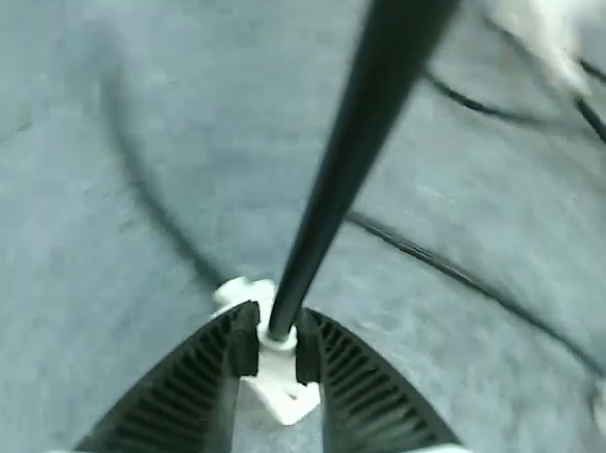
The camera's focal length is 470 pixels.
Tell me the distance from the viewpoint to the surface at column 15, row 71. Answer in inches.
8
What's the spatial distance between the surface at column 231, row 324 and the surface at column 15, row 71, in inches?
7
Pick the farther one: the surface at column 453, row 451 or the surface at column 584, row 164.
surface at column 584, row 164
Report the point-to-point distance between the surface at column 596, row 161 and the surface at column 137, row 59. Answer in inches.
8
Would the surface at column 137, row 59 be more than 20 inches from the camera in this shot? (Y/N)
N.
does the surface at column 231, row 324 exceed 6.1 inches in distance from the camera
(Y/N)
N.
How far is the surface at column 584, row 164 away from the surface at column 453, row 451, in inches?
7
